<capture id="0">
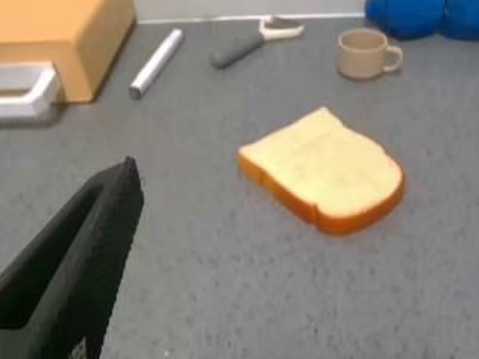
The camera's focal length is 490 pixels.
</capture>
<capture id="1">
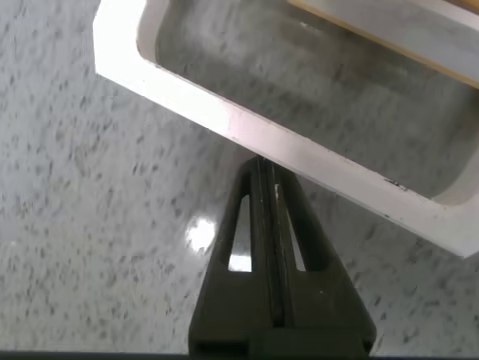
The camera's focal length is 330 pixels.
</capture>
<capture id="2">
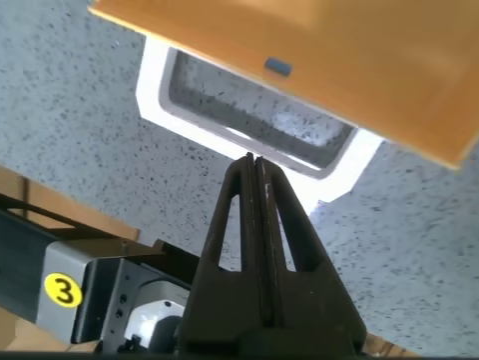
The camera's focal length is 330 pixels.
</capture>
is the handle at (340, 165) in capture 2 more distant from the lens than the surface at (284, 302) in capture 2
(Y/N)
Y
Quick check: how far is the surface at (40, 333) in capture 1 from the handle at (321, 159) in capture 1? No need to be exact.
Measured point to point, the surface at (40, 333) in capture 1 and the handle at (321, 159) in capture 1 are 173 millimeters apart.
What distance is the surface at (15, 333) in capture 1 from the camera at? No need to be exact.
The surface at (15, 333) in capture 1 has a depth from the camera of 173 millimeters.
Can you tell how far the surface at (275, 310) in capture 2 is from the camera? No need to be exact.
The distance from the camera to the surface at (275, 310) in capture 2 is 73 millimeters.
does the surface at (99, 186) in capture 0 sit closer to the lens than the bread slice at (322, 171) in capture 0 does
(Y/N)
Y
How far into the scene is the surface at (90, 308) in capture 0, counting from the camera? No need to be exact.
The distance from the camera to the surface at (90, 308) in capture 0 comes out to 92 millimeters.
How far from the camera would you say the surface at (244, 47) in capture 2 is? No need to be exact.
The depth at the surface at (244, 47) in capture 2 is 203 millimeters.
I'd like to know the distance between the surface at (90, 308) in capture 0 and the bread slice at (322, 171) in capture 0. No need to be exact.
A string stretched from the surface at (90, 308) in capture 0 to the bread slice at (322, 171) in capture 0 would measure 341 millimeters.
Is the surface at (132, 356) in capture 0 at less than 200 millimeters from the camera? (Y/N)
N
